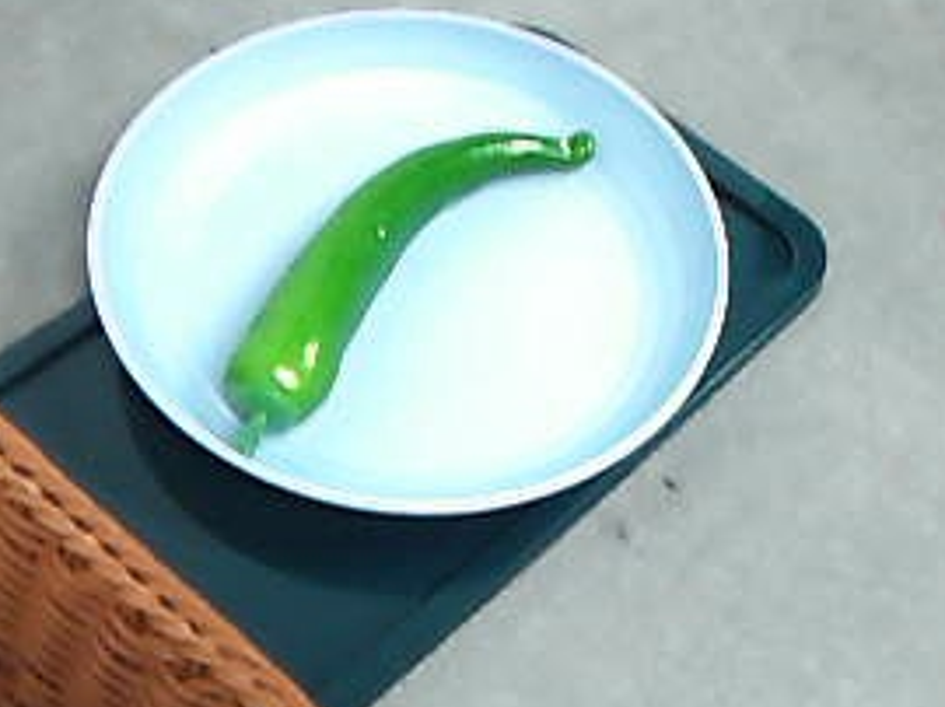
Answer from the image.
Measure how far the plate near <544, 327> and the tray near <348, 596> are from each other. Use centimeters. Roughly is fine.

roughly 12 centimetres

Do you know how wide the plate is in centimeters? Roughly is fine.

My estimate is 20 centimetres.

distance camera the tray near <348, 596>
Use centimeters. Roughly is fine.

Around 47 centimetres.

